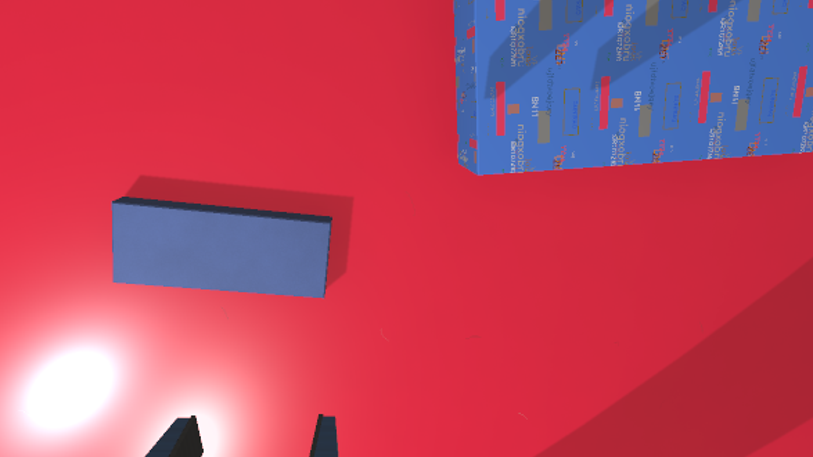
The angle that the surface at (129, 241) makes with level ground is 0°.
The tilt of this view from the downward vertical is 15°.
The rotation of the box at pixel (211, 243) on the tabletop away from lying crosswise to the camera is 7°.
